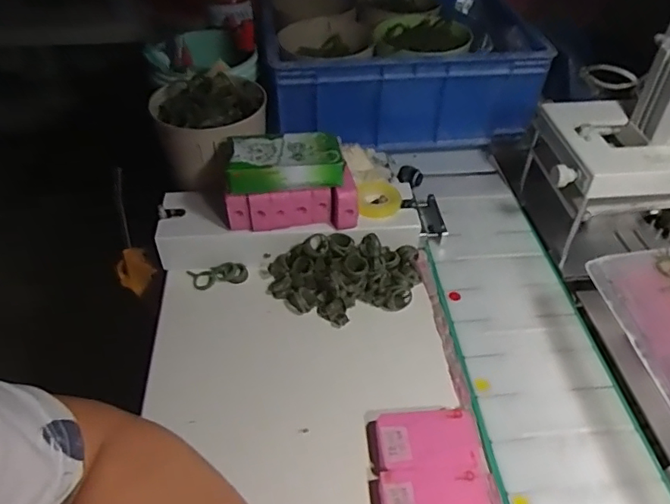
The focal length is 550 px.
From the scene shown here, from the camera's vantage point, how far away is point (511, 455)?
0.398 m

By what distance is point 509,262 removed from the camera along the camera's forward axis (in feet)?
1.780

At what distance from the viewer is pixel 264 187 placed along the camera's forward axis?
47.7cm

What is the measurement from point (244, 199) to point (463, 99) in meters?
0.315

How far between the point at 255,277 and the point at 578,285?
0.316m

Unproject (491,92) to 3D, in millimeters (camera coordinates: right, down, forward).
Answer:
(185, -188, 645)

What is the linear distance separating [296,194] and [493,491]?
11.16 inches

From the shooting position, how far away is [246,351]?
508 millimetres

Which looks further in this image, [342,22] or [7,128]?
[7,128]

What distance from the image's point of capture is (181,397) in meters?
0.496

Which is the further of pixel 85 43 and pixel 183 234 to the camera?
pixel 85 43

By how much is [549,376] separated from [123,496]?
32.5 centimetres

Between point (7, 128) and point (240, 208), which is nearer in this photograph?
point (240, 208)

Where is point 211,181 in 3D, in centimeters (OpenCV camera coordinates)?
(-12.6, -7.2, 55.4)

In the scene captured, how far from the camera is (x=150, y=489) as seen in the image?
0.976 feet

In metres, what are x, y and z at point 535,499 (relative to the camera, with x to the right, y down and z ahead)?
(0.137, 0.170, 0.374)

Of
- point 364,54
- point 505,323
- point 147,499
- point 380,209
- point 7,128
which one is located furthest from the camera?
point 7,128

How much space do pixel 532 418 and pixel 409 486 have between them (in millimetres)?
115

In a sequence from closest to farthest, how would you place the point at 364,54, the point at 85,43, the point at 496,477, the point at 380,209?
1. the point at 496,477
2. the point at 380,209
3. the point at 364,54
4. the point at 85,43

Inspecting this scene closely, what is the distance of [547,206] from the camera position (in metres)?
0.698

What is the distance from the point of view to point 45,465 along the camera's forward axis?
27.3cm

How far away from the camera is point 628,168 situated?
0.480m

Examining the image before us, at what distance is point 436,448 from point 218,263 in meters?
0.269
